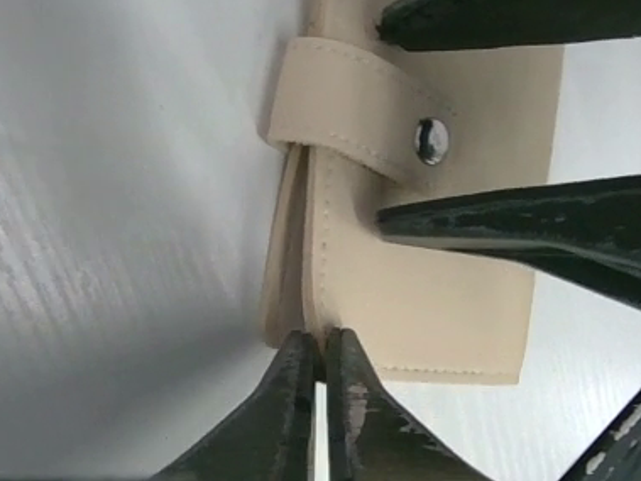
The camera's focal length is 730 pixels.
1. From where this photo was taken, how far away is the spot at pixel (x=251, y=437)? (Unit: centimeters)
Its depth is about 9.0 cm.
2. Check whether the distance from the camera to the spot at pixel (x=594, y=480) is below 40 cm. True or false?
true
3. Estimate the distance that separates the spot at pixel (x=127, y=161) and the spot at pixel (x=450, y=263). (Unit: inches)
The distance is about 3.1 in.
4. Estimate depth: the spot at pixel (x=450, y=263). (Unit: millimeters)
173 mm, roughly.
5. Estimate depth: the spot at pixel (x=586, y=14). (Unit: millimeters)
Looks like 137 mm.
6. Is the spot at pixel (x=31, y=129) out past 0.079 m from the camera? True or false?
true
